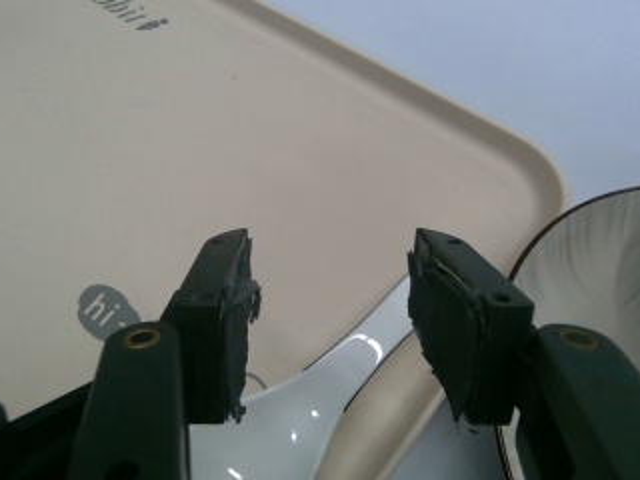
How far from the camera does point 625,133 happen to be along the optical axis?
0.232 meters

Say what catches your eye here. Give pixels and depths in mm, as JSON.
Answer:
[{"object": "glossy white ceramic spoon", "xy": [313, 411], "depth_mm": 142}]

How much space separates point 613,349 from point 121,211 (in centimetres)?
18.6

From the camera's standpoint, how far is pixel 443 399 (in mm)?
157

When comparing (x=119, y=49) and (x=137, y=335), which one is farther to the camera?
(x=119, y=49)

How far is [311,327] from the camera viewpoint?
168 millimetres

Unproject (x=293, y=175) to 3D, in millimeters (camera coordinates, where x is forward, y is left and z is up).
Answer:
(206, 13, 31)

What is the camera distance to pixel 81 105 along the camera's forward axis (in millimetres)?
226

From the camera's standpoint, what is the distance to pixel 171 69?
24.3 cm

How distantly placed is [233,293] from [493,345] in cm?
4.6

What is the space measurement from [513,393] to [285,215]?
0.437 ft

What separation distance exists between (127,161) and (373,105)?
12.9cm

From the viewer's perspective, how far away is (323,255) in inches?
7.26

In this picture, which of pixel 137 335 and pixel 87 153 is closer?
pixel 137 335

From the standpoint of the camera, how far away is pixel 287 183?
0.668 ft

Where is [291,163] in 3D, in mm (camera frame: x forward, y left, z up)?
(210, 14, 37)

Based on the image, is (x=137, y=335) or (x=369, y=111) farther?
(x=369, y=111)

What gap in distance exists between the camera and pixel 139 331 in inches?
2.72
